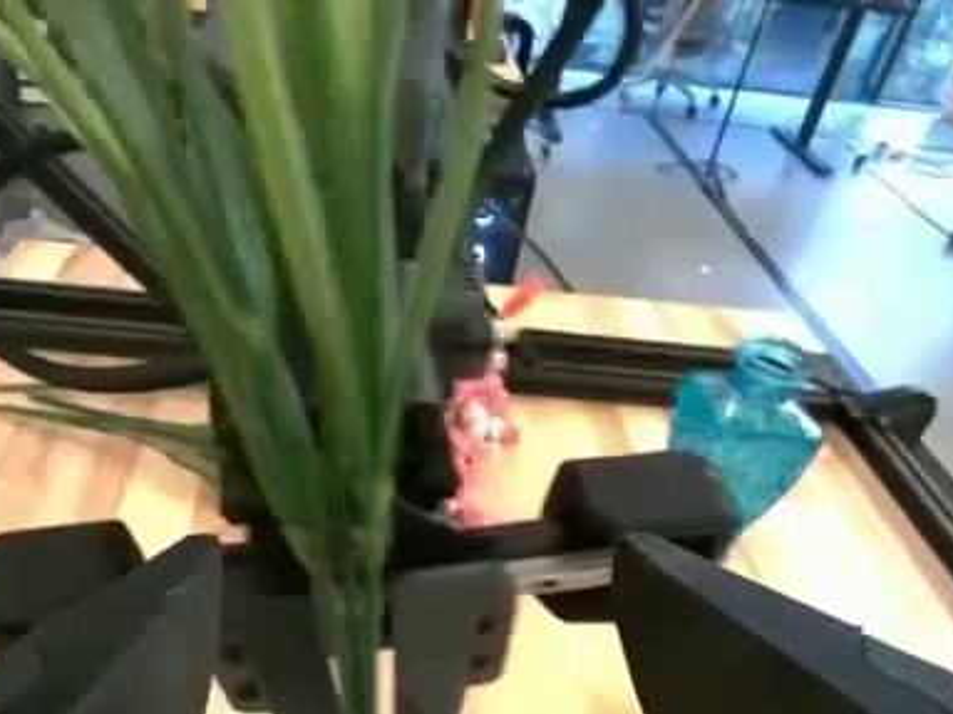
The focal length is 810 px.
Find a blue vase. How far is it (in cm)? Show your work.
Position in the image: (743, 422)
Endpoints: (714, 373), (800, 472)
Apparent size = sqrt((800 - 714)**2 + (472 - 373)**2) = 131 px
True size ~ 7.7 cm
Depth = focal length * true size / apparent size = 810 * 7.7 / 131 = 47.6 cm
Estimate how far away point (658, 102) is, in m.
4.187
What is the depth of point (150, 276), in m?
0.589
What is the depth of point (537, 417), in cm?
61.3
